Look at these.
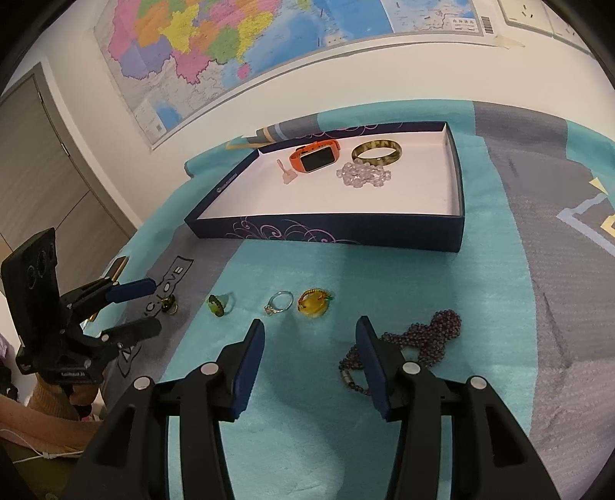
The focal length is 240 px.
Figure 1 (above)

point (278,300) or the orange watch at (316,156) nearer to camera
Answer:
Point (278,300), by the look of it.
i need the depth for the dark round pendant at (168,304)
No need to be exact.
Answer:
It's about 210mm away.
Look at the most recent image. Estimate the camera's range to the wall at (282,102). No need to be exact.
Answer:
The camera is 357mm from the wall at (282,102).
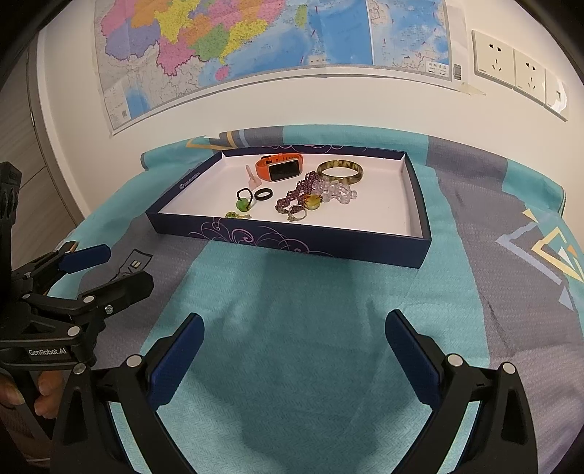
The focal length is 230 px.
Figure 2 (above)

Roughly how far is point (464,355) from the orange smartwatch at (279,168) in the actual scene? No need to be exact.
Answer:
Straight line: 277mm.
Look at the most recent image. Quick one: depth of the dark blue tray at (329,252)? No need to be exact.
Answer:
178mm from the camera.
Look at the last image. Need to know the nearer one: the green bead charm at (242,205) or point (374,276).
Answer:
The closer one is point (374,276).
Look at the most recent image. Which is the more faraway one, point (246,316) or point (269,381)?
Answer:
Point (246,316) is further.
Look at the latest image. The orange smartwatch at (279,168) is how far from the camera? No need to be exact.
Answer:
It's about 274mm away.
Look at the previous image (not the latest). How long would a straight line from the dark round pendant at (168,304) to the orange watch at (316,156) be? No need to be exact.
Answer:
Around 239mm, point to point.
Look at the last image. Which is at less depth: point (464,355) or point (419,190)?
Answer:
Point (464,355), by the look of it.
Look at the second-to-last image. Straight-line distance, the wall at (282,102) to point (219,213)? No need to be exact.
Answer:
249mm
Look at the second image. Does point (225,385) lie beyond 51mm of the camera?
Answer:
yes
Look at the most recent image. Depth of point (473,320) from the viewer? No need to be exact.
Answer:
It's roughly 118mm from the lens.
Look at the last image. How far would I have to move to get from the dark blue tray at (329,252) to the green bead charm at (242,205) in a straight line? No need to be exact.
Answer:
Around 117mm.
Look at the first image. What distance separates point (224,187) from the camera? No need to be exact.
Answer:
About 313mm.
